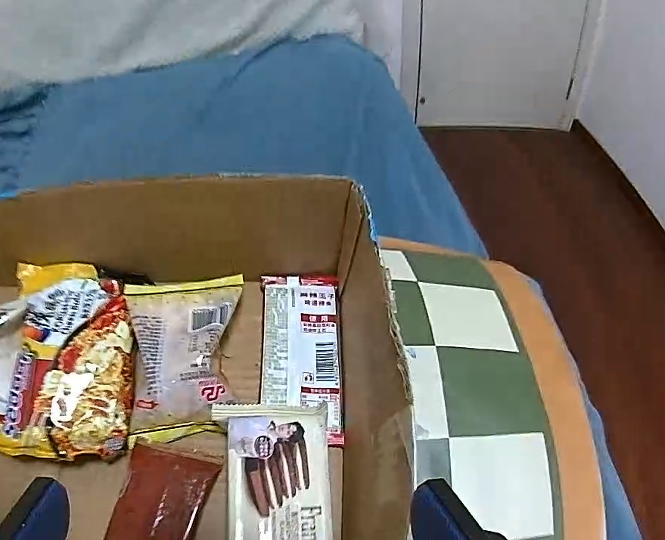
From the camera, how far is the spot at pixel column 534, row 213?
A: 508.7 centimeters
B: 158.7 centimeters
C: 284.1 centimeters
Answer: B
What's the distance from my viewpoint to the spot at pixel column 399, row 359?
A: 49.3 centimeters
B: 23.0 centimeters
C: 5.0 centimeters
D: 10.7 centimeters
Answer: B
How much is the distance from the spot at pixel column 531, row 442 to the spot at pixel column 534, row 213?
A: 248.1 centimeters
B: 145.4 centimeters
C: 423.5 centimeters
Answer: B
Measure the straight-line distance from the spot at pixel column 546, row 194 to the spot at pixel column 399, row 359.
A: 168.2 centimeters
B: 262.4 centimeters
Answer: A
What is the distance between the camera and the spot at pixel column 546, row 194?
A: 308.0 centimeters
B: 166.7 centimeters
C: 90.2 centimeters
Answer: B
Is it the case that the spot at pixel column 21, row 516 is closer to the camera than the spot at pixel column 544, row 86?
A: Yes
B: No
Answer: A
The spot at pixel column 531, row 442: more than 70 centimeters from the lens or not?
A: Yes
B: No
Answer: B
